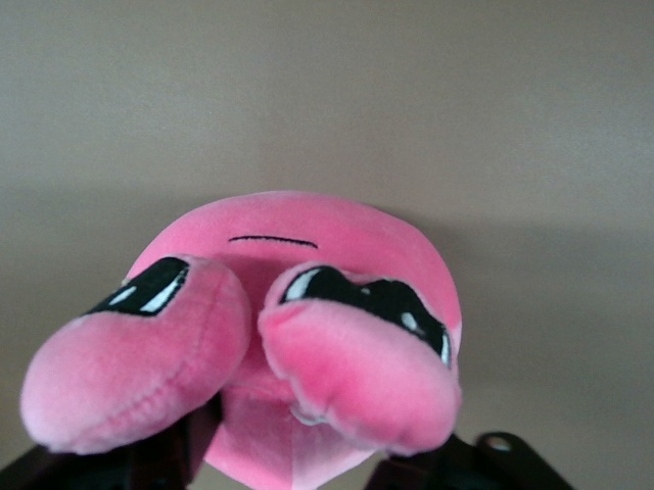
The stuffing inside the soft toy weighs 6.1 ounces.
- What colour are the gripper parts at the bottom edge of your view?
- The gripper parts are black.
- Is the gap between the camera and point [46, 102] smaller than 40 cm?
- yep
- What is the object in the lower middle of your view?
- It is a plush toy.
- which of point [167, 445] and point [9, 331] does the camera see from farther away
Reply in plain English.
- point [9, 331]
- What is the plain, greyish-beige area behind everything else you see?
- A plain flat surface
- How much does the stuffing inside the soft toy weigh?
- 6.1 ounces
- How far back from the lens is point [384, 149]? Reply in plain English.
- 25.8 cm or so.
